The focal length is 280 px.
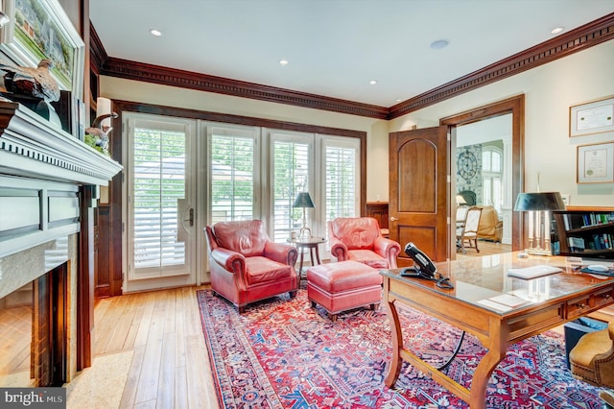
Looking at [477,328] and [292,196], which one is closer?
[477,328]

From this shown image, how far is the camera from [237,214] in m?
4.16

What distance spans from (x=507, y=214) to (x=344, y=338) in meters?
6.96

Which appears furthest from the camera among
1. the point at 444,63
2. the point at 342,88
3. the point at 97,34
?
the point at 342,88

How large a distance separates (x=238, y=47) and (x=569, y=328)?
13.0ft

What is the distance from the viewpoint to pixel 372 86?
4.33 m

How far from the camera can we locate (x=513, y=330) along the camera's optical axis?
1284 mm

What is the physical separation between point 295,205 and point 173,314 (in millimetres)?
2007

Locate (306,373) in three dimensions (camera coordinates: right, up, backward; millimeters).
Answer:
(-3, -1182, -1963)

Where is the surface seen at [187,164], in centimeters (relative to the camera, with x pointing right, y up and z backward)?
(-164, 55, -385)

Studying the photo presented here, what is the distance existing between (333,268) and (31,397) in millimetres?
2307

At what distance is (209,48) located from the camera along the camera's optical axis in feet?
10.6

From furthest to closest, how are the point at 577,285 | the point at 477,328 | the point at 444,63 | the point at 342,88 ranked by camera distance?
1. the point at 342,88
2. the point at 444,63
3. the point at 577,285
4. the point at 477,328

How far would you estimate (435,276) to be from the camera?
1.74m

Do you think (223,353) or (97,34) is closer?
(223,353)

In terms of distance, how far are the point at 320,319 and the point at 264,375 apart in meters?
1.01

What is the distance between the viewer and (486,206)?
758 centimetres

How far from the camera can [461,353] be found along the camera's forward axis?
7.14 ft

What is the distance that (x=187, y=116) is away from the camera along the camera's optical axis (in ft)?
12.7

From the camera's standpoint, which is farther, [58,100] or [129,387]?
[129,387]

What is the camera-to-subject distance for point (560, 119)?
308 centimetres

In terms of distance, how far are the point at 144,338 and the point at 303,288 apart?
6.40 ft

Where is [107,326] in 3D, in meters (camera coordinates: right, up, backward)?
(-1.90, -1.17, -2.68)
